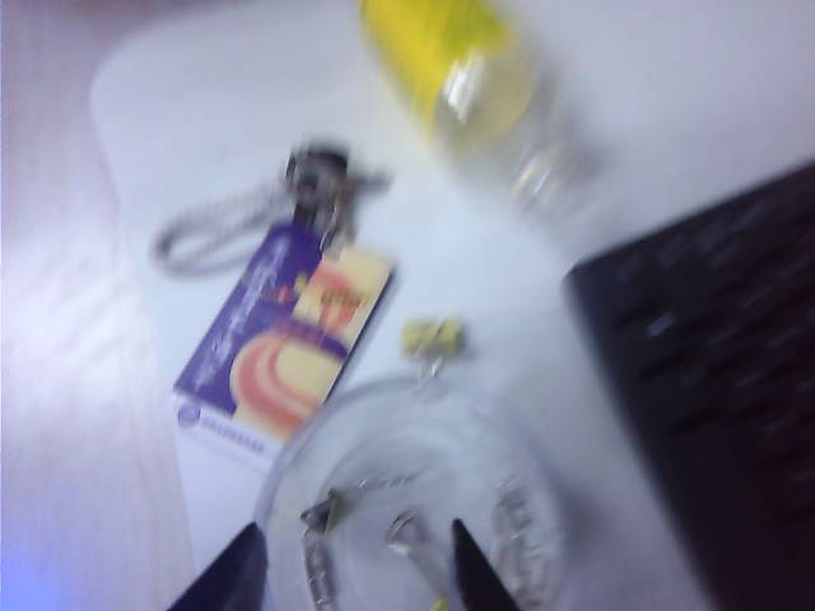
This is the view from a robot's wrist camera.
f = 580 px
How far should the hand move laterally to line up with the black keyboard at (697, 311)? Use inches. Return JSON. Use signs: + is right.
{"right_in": 4.8}
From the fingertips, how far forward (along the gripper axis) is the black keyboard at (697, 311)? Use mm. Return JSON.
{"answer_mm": 143}
